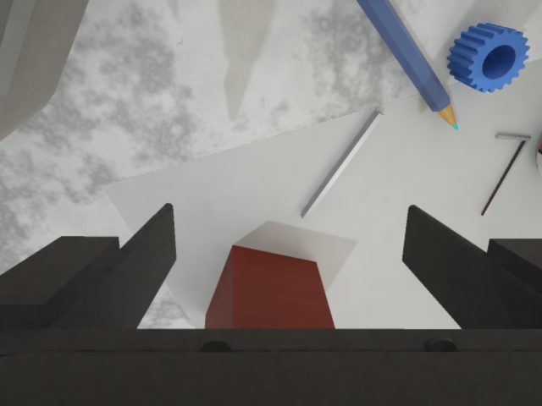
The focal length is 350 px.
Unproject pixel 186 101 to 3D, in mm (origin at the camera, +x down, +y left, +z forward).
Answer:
(-50, 42, 174)

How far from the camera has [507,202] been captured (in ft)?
0.76

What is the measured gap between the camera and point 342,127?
19.0 cm

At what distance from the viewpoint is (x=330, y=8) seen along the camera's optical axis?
157mm

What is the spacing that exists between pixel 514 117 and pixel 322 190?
4.50 inches

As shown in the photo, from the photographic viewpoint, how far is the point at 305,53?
167mm

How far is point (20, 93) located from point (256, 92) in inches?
3.84

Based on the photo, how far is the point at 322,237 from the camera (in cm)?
23.3

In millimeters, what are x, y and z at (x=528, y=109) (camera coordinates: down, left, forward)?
(-52, -143, 194)

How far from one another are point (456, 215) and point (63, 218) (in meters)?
0.25

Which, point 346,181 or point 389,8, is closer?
point 389,8

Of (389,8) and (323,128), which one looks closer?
(389,8)

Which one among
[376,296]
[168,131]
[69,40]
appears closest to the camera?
[69,40]

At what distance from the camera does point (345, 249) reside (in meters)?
0.24

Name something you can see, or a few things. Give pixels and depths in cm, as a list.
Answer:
- gear [494,63]: 16.9 cm
- hex key [509,167]: 21.3 cm
- block [268,293]: 20.5 cm
- pencil [409,57]: 16.2 cm

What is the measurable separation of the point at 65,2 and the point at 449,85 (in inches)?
6.93

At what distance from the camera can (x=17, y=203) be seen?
19.8 centimetres

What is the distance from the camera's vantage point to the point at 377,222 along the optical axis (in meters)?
0.23
